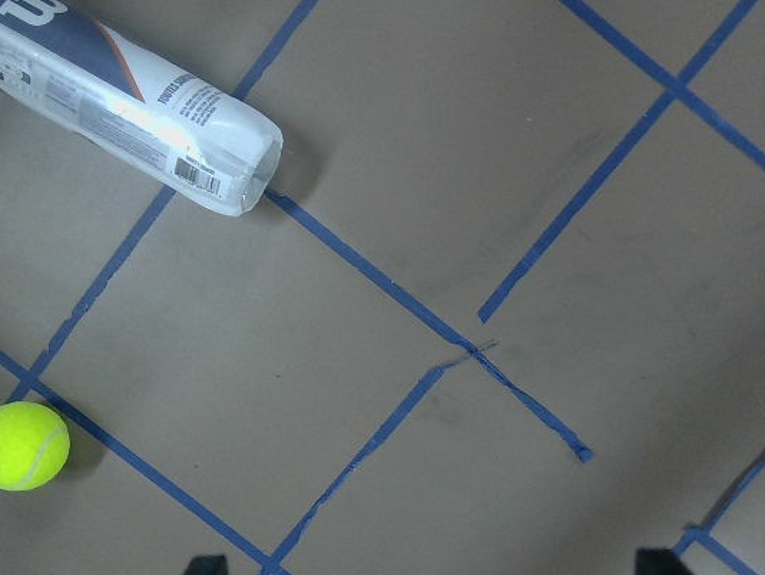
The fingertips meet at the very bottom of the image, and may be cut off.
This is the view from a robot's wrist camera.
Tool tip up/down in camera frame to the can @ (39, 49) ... Up.
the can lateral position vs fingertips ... 9.0 in left.
